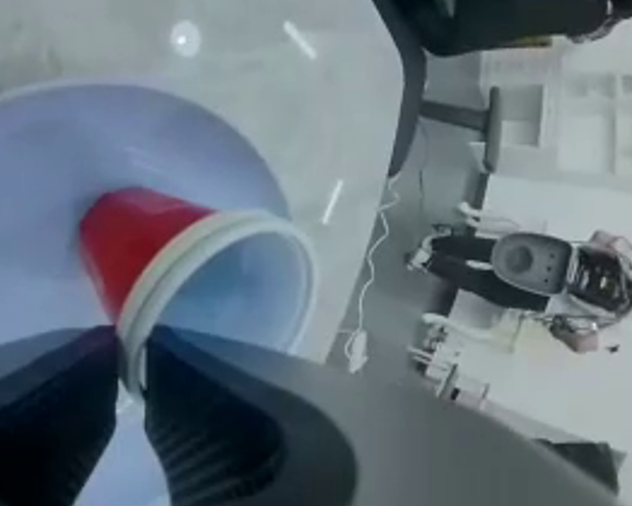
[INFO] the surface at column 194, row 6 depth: 6.5 in
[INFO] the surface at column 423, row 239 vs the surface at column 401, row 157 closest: the surface at column 401, row 157
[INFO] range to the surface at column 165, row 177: 6.7 in
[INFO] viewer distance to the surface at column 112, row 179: 5.9 in
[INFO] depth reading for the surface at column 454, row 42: 41.3 in
